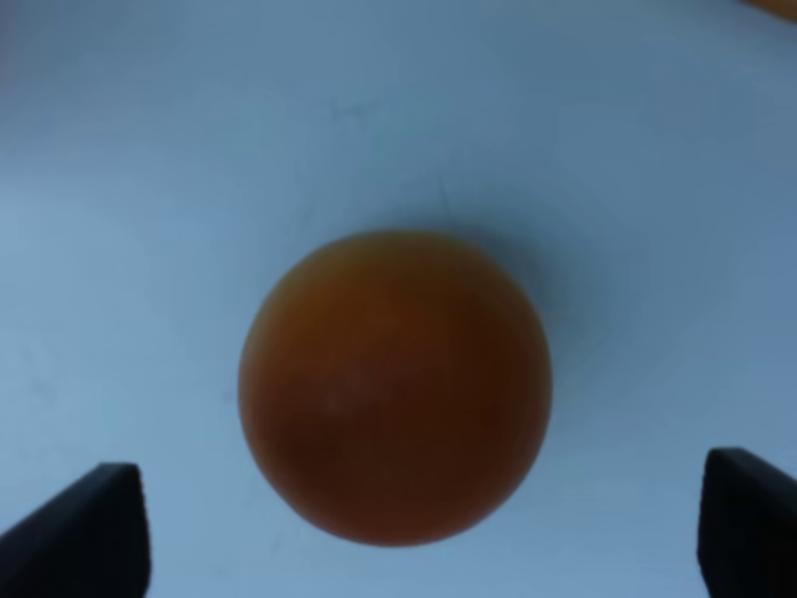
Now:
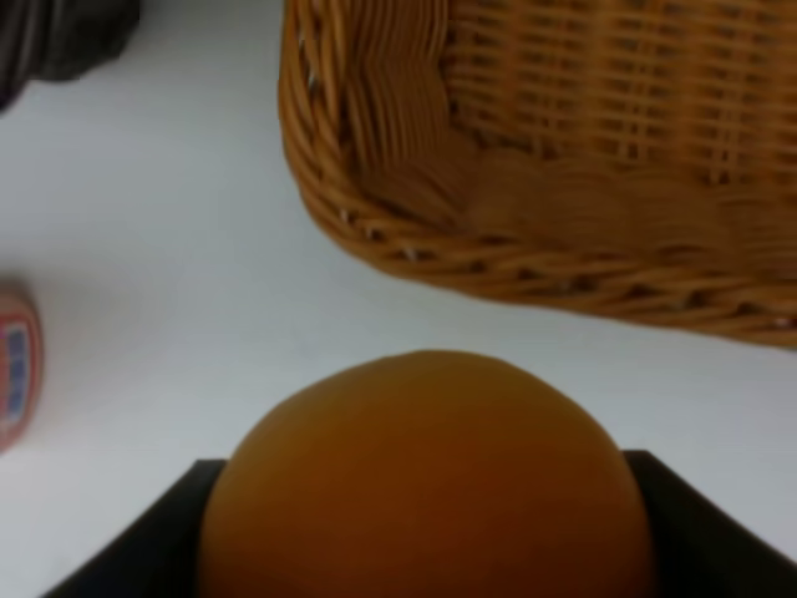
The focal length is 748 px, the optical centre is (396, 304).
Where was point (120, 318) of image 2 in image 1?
[120, 32]
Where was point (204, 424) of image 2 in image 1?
[213, 196]
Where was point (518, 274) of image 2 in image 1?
out of view
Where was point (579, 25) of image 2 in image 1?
out of view
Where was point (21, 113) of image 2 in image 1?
out of view
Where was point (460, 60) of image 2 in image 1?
out of view
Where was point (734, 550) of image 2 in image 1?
on the gripper
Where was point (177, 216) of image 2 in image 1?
out of view
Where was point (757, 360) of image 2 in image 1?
out of view
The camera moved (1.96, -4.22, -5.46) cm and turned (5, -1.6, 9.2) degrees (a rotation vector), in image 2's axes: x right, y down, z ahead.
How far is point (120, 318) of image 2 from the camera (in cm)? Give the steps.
In image 1: (120, 32)
Lens distortion: small
Corrected for the turn = (120, 32) rotated by (-5, 1.6, -9.2) degrees = (117, 150)
Shift in y = 150 - 318 = -168 px
Pixels from centre = 150 - 304 = -154 px
Depth = (focal length * move down - pixels from centre * move ahead) / shift = (748 * (-4.22) - (-154) * (-5.46)) / (-168) = (-3156.56 - 840.84) / (-168) = -3997.4 / (-168) = 23.8 cm
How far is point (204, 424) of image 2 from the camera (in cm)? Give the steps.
In image 1: (213, 196)
Lens distortion: small
Corrected for the turn = (213, 196) rotated by (-5, 1.6, -9.2) degrees = (227, 291)
Shift in y = 291 - 424 = -133 px
Pixels from centre = 291 - 304 = -13 px
Depth = (focal length * move down - pixels from centre * move ahead) / shift = (748 * (-4.22) - (-13) * (-5.46)) / (-133) = (-3156.56 - 70.98) / (-133) = -3227.54 / (-133) = 24.3 cm
